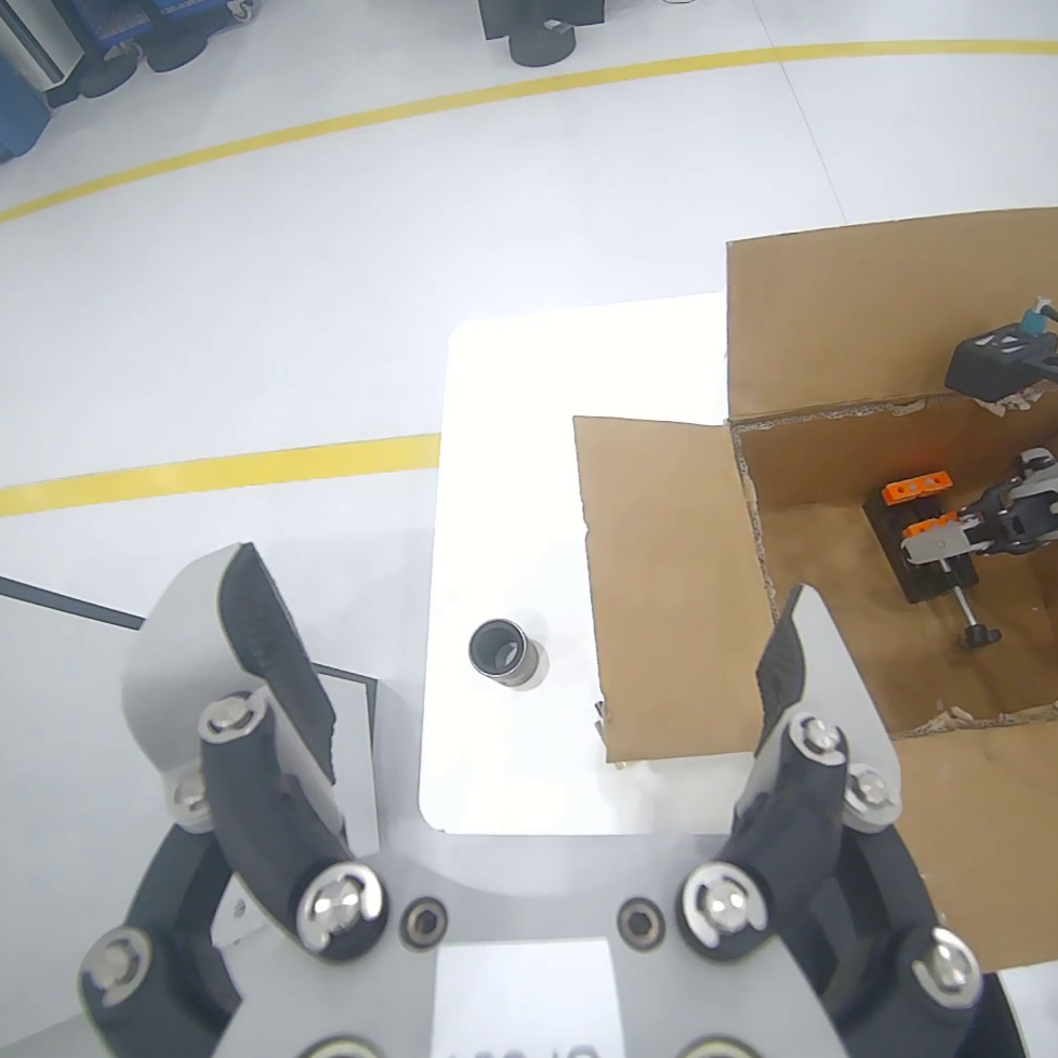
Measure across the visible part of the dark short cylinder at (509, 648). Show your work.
True size ≈ 4.9 cm
Edge pixels: (483, 674), (525, 633)
Apparent size = √((525 − 483)² + (674 − 633)²) = 59 px
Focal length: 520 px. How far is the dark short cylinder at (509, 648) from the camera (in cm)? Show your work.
Depth = focal length × true size / apparent size = 520 × 4.9 / 59 = 43.2 cm
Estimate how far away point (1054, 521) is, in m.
0.335
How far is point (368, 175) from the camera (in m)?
1.728
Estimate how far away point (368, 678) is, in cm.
110.5
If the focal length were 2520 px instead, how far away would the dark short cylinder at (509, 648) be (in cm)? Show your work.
Depth = focal length × true size / apparent size = 2520 × 4.9 / 59 = 209.3 cm
